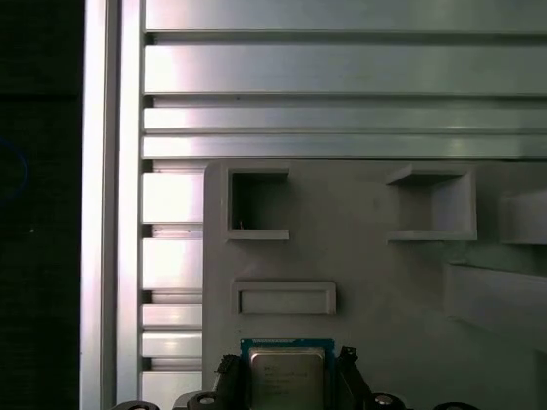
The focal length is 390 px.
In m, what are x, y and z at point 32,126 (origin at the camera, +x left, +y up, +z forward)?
(0.693, 0.228, 1.103)

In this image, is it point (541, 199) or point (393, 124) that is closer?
point (541, 199)

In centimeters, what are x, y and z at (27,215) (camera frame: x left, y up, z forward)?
(70.0, -2.9, 107.9)

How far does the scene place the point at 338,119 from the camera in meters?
0.244

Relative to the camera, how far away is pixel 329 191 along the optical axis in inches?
9.15

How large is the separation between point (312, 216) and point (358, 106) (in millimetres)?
76

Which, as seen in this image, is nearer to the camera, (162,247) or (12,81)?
(162,247)

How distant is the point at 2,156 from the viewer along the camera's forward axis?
1.094 metres

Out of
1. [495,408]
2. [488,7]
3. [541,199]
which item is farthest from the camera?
[488,7]

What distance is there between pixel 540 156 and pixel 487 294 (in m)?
0.112

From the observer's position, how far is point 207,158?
24.0 cm

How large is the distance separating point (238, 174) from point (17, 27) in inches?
50.52

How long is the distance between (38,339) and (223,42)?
111.9 cm

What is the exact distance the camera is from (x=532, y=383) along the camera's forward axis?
0.748 ft

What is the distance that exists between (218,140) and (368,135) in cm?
9.3

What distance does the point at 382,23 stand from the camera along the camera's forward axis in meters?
0.249

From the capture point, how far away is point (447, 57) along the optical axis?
0.248 m

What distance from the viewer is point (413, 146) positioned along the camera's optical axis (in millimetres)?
243

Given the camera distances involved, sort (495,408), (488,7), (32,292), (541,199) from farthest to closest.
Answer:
(32,292) → (488,7) → (495,408) → (541,199)

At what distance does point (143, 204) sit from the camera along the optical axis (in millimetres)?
236

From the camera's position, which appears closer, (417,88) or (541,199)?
(541,199)

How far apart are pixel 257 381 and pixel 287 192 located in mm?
113

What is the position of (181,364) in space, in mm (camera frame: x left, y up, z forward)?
(56, -96, 229)
